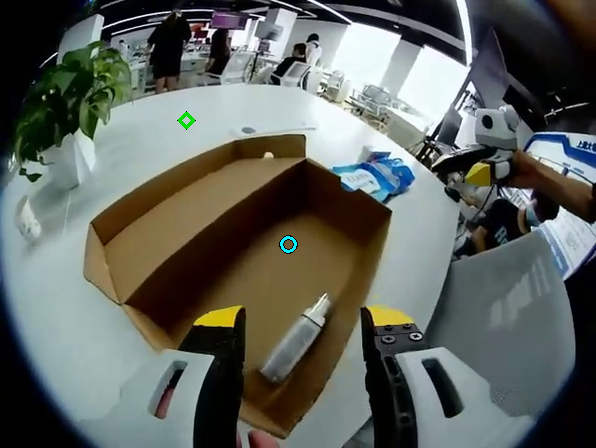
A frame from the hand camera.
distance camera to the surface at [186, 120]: 0.440 meters.
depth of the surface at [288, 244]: 0.280 meters.
